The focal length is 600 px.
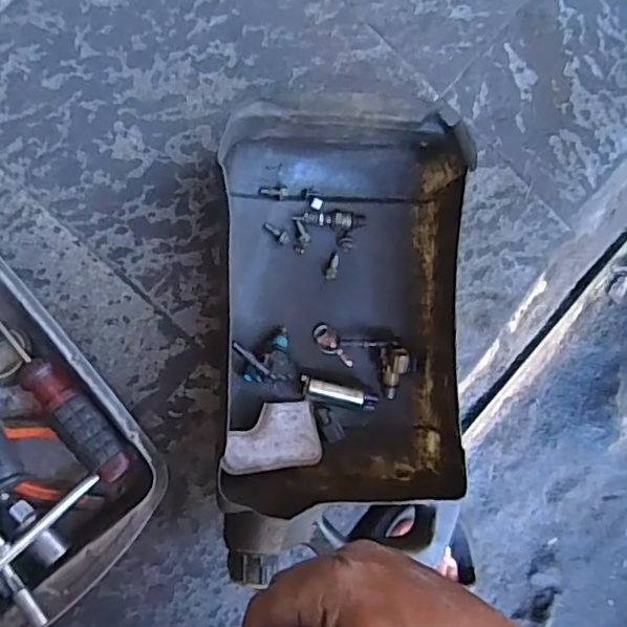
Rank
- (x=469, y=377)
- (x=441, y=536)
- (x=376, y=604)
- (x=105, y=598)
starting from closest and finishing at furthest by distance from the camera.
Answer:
(x=376, y=604) < (x=441, y=536) < (x=105, y=598) < (x=469, y=377)

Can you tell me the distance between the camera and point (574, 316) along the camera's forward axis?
0.562m

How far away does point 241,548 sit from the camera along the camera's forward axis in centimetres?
41.0

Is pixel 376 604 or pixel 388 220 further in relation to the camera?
pixel 388 220

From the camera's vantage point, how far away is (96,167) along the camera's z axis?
48.1cm

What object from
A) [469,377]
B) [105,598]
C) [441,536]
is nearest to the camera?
[441,536]

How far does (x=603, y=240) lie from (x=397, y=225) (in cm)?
20.7

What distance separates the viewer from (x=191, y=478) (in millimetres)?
483

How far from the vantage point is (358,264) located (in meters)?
0.502

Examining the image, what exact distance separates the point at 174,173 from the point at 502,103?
11.52 inches

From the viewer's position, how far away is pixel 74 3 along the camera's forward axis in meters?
0.486

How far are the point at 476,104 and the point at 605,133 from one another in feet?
0.406

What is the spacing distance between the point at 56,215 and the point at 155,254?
0.082 m

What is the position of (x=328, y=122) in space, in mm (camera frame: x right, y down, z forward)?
(11, -136, 428)

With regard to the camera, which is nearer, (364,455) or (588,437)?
(364,455)

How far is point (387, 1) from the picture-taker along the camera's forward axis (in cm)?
52.2

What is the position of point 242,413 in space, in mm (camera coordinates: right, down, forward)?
(-56, 79, 475)

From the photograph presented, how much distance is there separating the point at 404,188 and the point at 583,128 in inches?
7.14

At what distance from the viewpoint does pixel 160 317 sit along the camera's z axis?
0.483 m

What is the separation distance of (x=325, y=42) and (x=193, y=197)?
175mm

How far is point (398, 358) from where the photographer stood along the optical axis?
0.467m

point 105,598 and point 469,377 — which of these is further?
point 469,377

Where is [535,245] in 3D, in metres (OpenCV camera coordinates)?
(0.196, -0.060, 0.534)
